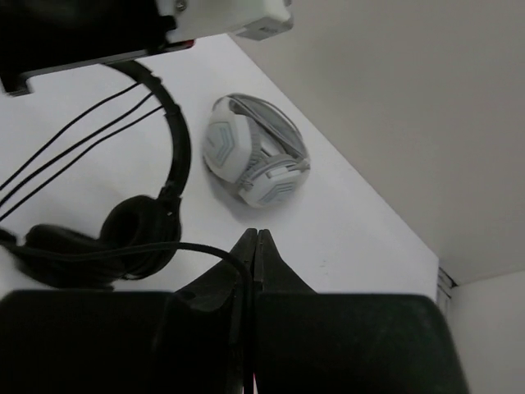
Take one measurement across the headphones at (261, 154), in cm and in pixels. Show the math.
True size ≈ 17.4 cm
Endpoints: (213, 111), (298, 187)
Size in pixels = √((298 − 213)² + (187 − 111)²) = 114 px
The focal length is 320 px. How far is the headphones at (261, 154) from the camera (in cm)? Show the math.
Depth = focal length × true size / size in pixels = 320 × 17.4 / 114 = 48.8 cm
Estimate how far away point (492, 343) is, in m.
0.65
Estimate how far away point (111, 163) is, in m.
0.41
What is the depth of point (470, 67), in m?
0.54
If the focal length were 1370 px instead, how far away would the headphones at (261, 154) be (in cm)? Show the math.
Depth = focal length × true size / size in pixels = 1370 × 17.4 / 114 = 209.1 cm
